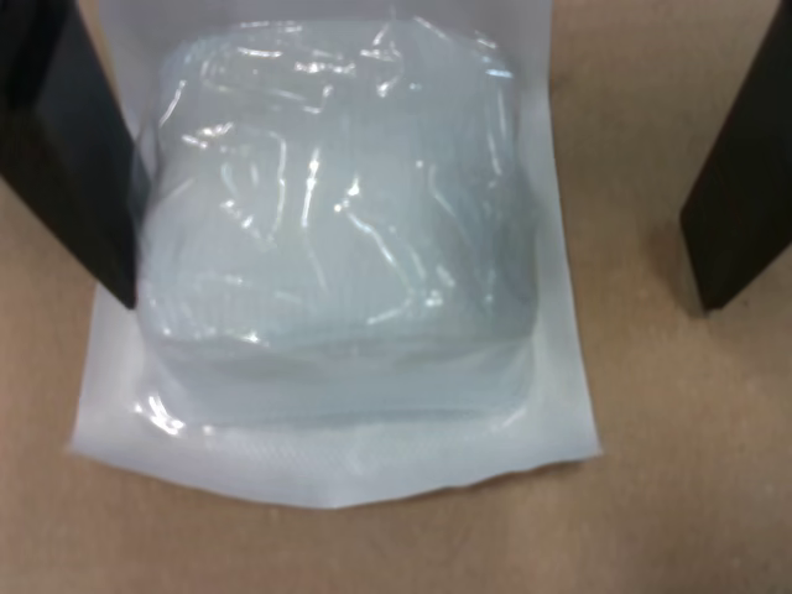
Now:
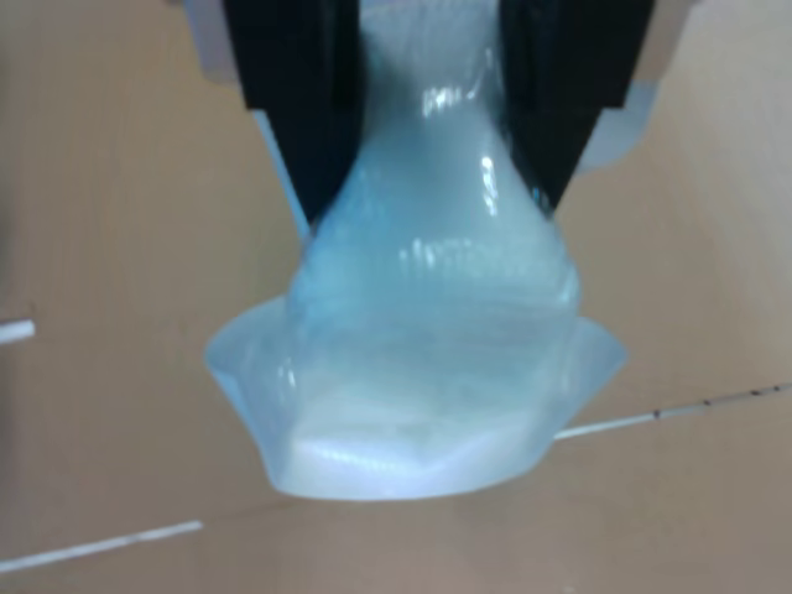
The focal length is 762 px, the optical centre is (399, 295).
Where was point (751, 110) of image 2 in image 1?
out of view
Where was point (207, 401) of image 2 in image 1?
out of view
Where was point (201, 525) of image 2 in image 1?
out of view
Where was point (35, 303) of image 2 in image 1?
out of view
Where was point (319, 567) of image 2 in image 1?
out of view
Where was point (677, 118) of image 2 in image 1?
out of view
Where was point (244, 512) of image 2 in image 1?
out of view
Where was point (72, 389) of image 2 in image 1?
out of view
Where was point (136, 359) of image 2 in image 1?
out of view
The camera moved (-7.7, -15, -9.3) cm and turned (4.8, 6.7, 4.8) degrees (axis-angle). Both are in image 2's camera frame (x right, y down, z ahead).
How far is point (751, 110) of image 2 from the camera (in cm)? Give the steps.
In image 1: out of view, so can't triangulate
Depth ≈ 34.6 cm
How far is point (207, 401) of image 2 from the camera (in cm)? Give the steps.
In image 1: out of view, so can't triangulate
Depth ≈ 27.5 cm
